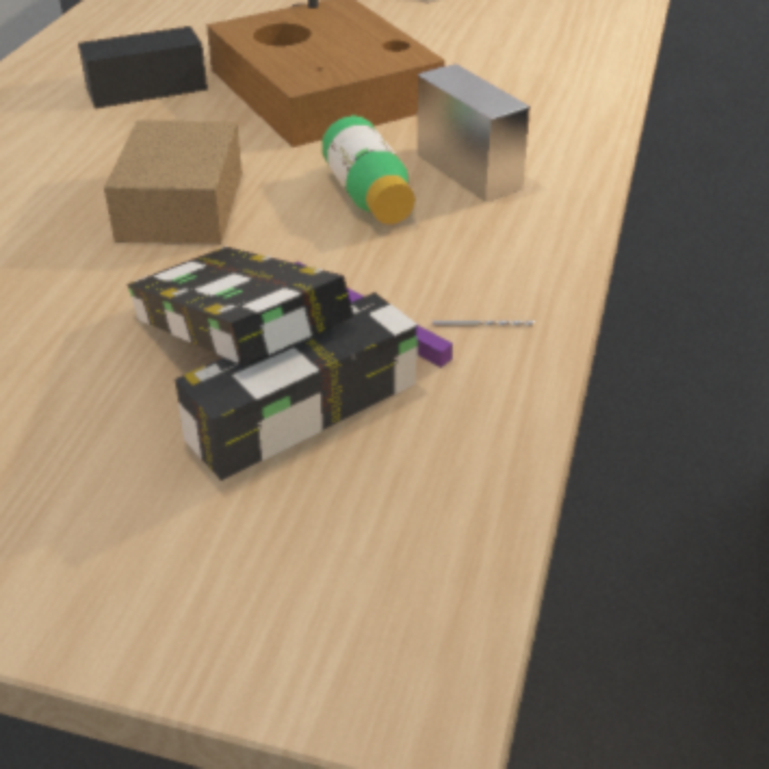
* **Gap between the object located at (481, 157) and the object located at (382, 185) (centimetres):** 3
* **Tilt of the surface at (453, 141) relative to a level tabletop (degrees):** 90
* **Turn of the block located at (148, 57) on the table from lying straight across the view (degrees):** 22
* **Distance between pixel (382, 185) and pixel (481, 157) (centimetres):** 8
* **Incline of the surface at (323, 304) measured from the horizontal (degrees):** 69
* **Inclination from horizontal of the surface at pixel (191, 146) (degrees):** 0
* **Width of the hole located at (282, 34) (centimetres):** 5
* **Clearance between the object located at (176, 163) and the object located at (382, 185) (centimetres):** 6
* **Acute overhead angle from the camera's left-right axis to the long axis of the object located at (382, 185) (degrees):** 69
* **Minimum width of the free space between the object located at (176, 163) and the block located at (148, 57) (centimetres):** 12
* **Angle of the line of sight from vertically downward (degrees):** 50
